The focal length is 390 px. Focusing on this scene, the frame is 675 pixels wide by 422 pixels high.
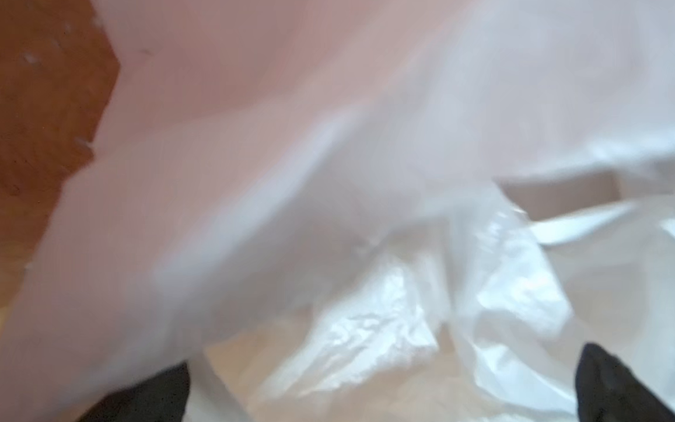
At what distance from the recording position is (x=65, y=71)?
124 millimetres

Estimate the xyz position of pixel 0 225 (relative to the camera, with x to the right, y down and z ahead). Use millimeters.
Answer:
(-102, 2, 135)

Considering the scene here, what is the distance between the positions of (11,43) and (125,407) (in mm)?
102

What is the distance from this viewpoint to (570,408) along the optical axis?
0.501 ft

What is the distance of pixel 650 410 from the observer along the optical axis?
0.073 m

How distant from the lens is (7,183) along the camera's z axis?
0.131 meters

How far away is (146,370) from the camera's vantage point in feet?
0.308

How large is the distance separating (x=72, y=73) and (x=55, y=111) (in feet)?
0.040

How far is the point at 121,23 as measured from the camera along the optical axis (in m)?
0.122

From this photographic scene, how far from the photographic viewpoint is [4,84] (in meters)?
0.122

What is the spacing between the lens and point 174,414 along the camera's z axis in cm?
10.3

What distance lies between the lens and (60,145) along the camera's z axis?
5.14 inches

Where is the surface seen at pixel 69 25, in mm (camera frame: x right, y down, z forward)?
(-80, -53, 120)

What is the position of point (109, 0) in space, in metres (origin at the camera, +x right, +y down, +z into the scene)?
(-0.069, -0.060, 0.119)
